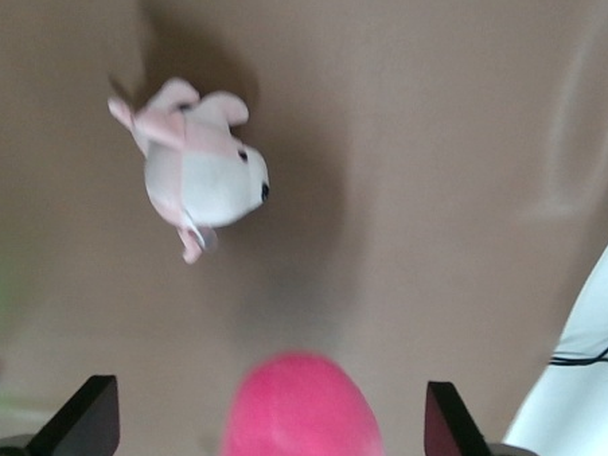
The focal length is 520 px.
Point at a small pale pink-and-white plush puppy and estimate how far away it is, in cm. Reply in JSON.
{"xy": [207, 179], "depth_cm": 55.2}
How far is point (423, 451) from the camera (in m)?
1.063
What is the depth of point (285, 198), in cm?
65.4
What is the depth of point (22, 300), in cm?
79.6
